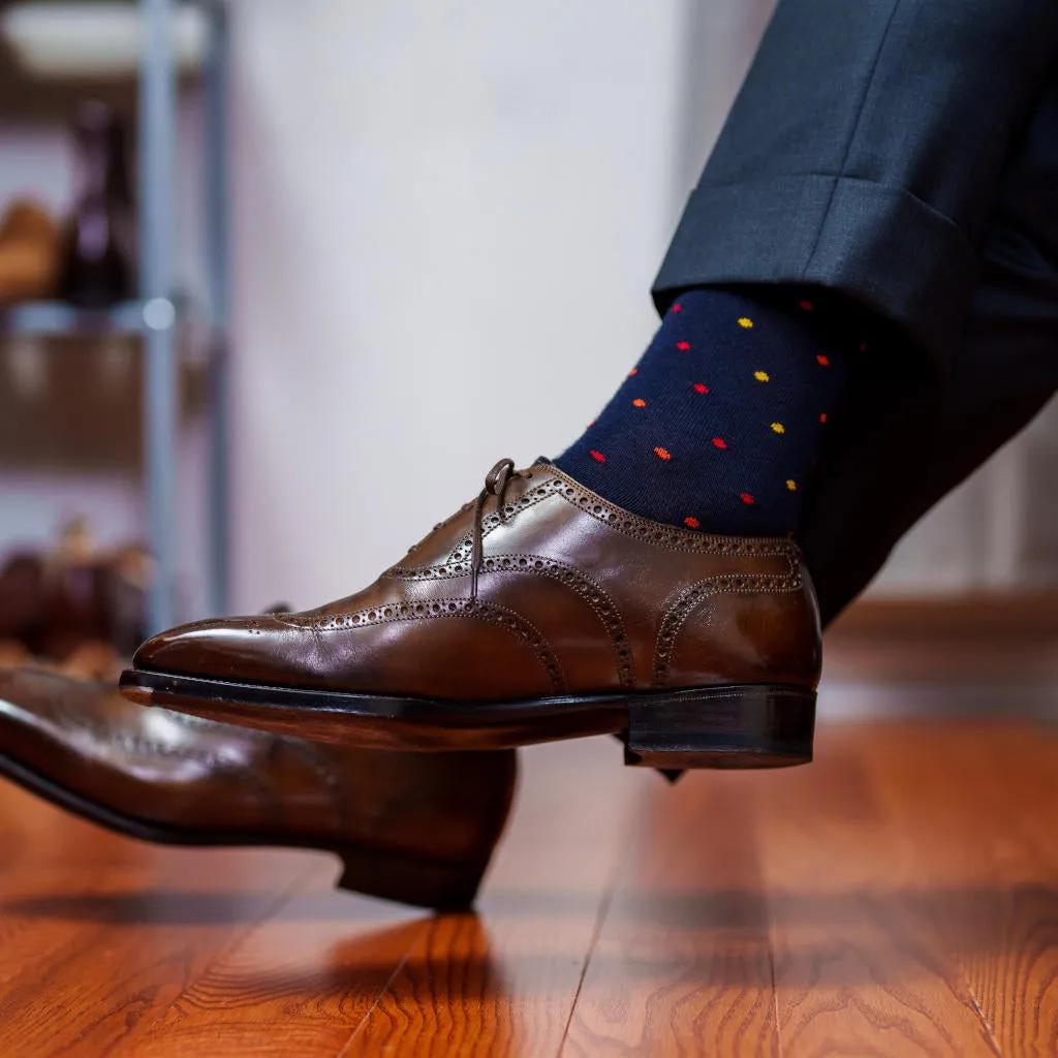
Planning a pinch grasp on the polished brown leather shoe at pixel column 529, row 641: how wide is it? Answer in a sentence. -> The polished brown leather shoe at pixel column 529, row 641 is roughly 119 millimetres across.
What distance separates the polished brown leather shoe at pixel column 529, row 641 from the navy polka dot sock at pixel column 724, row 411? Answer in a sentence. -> distance from the polished brown leather shoe at pixel column 529, row 641 to the navy polka dot sock at pixel column 724, row 411 is roughly 134 millimetres
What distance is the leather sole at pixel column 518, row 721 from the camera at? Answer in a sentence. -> The camera's distance to the leather sole at pixel column 518, row 721 comes out to 829 millimetres.
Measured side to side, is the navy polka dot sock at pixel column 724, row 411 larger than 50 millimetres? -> yep
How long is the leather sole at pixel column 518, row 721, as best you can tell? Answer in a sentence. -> Along its longest axis, the leather sole at pixel column 518, row 721 measures 290 millimetres.
